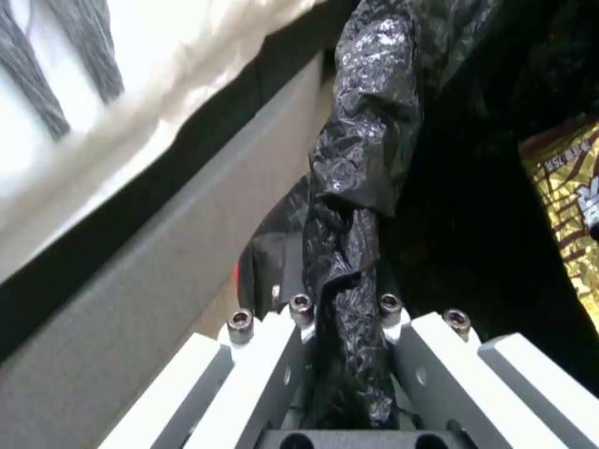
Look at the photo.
How much greater is the camera distance to the point at (37, 111) than to the bunched black bag at pixel (355, 206) in centimetres? Roughly is fine. About 12 cm
Figure out whether the point at (91, 315) or the point at (425, 45) is nearer the camera. The point at (425, 45)
what depth is the point at (331, 204) at
Report lengths in centimetres. Roughly is fine. About 11 cm
At what distance from the camera does the point at (261, 88) appear in centimetres? Roughly is fine. About 66 cm
How far does the camera sit from the point at (234, 236) in centimetres? Roughly is fine. About 60 cm
i need the depth for the point at (178, 83)
Report lengths in centimetres. Roughly is fine. About 37 cm
Tell me how far it is between the point at (331, 204) and the bunched black bag at pixel (355, 206). Report lengths in centimetres. Roughly is fine. About 1 cm
